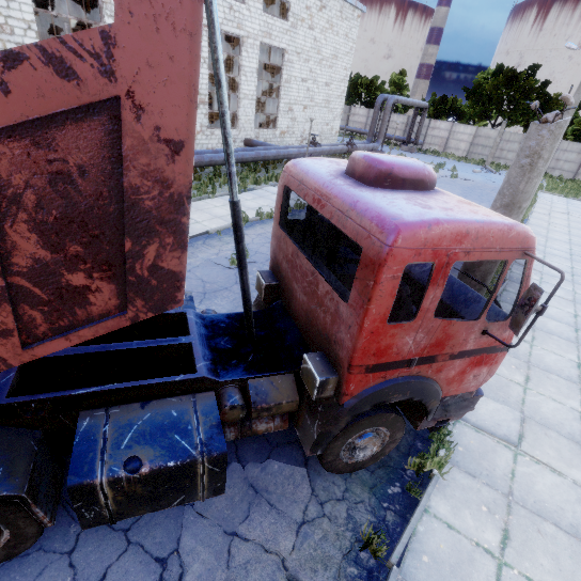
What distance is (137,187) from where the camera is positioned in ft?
6.11

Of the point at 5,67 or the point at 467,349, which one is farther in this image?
the point at 467,349

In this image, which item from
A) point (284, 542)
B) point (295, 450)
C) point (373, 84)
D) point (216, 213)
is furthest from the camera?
point (373, 84)

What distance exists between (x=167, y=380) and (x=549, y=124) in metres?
5.48

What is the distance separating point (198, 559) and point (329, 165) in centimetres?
501

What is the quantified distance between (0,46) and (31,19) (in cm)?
163

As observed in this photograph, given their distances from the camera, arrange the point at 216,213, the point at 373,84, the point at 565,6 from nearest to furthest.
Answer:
the point at 216,213, the point at 373,84, the point at 565,6

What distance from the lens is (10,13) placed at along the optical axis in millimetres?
12966

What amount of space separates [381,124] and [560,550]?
35.3 m

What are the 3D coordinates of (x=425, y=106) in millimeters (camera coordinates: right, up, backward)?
(15362, 20908, -40662)

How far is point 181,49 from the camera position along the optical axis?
1.64 m

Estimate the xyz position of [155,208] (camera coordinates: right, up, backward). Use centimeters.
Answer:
(-77, 46, -195)

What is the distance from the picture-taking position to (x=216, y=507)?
13.6 ft

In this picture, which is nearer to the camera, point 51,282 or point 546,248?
point 51,282

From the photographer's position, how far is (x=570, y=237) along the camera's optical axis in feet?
59.9

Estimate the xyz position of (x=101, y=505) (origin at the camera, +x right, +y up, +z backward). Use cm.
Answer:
(-175, -200, -302)

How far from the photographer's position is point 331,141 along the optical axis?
3527 centimetres

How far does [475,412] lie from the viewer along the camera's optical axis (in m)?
6.25

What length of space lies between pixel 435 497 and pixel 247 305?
3.78m

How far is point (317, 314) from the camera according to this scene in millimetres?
4080

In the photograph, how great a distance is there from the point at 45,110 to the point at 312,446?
3.81 metres

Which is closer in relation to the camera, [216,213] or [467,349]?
[467,349]

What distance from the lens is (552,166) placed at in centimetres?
4062
